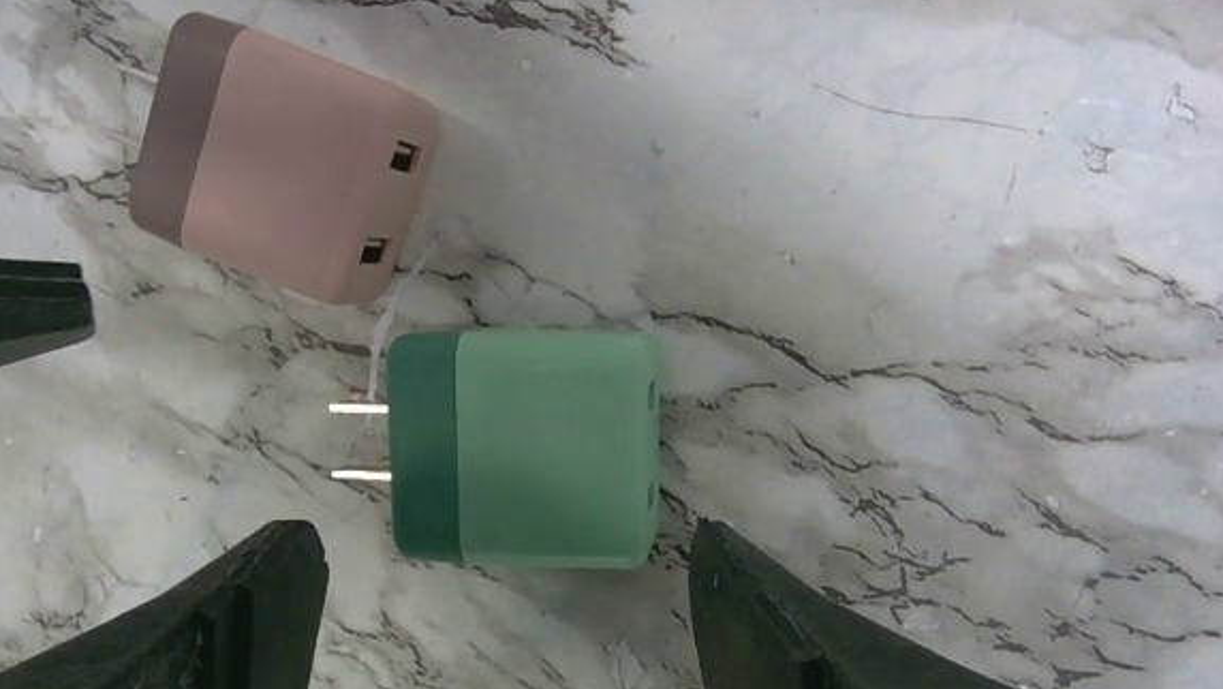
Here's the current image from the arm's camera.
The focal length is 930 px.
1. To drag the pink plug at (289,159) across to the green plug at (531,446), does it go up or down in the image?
down
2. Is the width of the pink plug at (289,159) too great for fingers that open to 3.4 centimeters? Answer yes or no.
Yes
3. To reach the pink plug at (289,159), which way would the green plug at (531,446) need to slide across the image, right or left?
left
